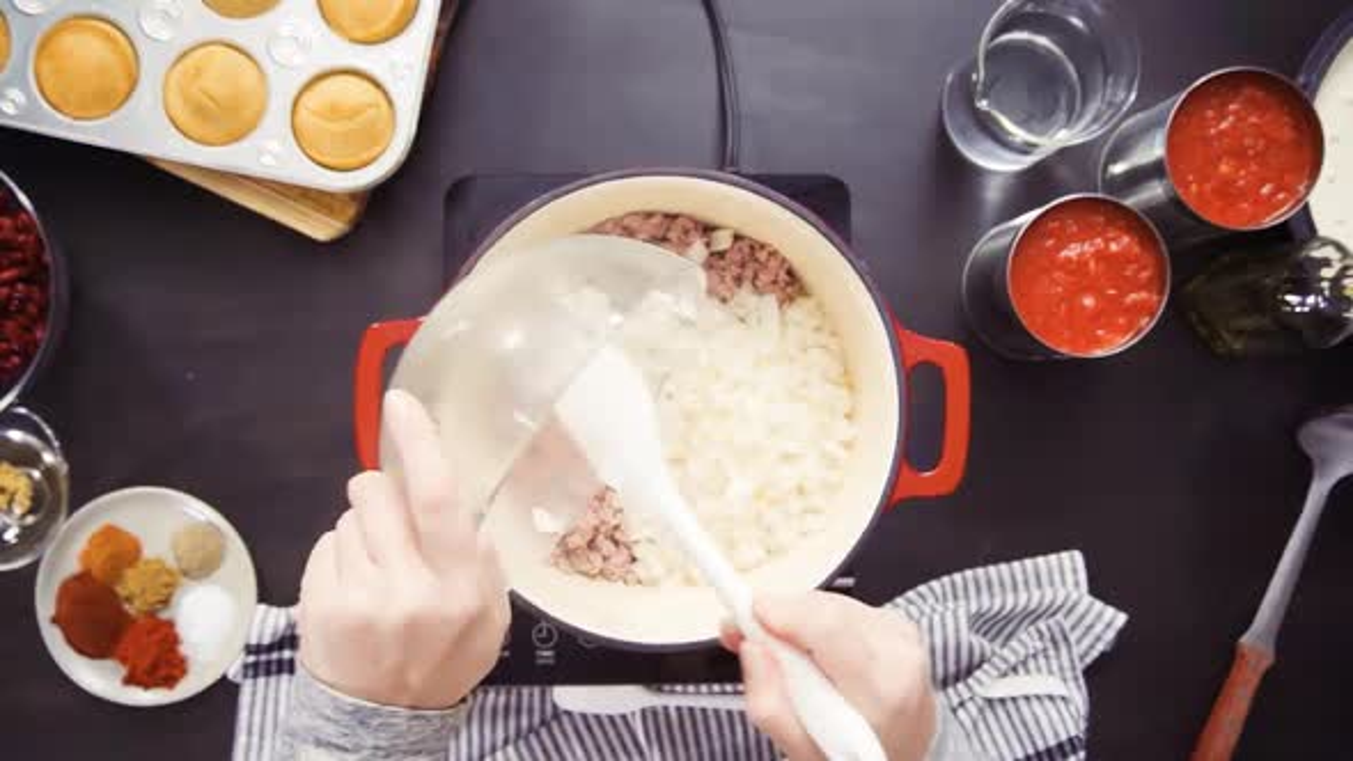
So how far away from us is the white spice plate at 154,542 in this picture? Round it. 1.07 meters
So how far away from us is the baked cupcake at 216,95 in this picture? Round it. 1.02 meters
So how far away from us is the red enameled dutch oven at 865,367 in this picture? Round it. 0.99 meters
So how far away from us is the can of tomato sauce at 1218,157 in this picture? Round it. 1.03 meters
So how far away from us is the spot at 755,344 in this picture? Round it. 1.03 meters
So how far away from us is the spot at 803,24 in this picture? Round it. 1.09 meters
